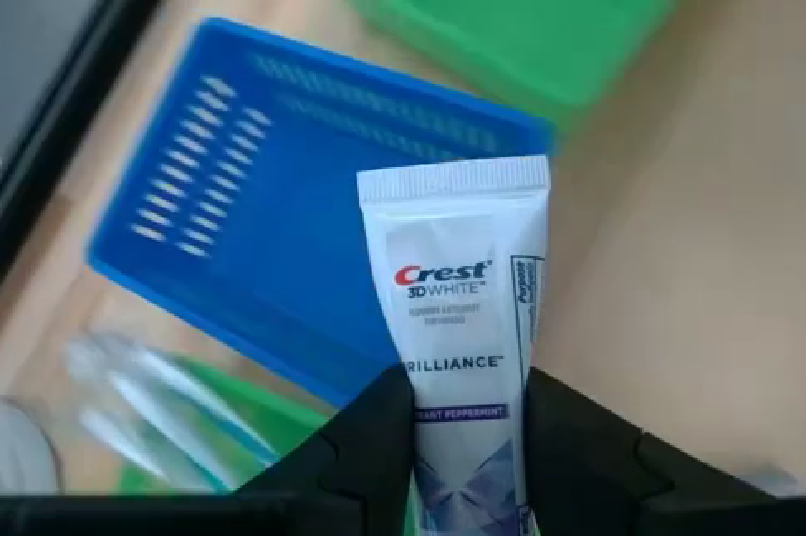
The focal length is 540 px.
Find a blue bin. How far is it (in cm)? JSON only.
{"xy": [255, 214], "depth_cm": 25.4}
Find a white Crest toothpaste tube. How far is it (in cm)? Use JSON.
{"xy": [452, 282], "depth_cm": 9.4}
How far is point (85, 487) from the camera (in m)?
0.261
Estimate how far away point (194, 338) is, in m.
0.258
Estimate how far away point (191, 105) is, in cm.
22.0
